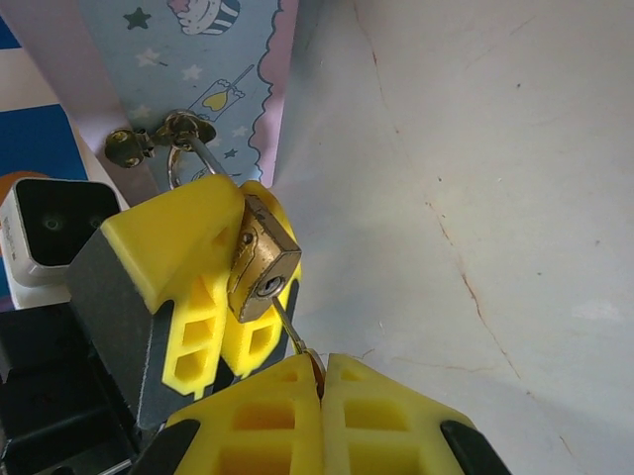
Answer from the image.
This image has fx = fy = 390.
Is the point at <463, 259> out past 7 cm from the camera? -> yes
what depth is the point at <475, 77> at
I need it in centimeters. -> 9.0 cm from the camera.
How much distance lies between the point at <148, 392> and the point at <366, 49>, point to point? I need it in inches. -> Best guess: 4.7 in.
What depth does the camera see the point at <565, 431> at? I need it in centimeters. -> Close to 9.8 cm.
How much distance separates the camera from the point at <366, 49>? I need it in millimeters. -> Roughly 121 mm from the viewpoint.
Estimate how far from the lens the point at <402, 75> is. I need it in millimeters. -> Close to 111 mm.
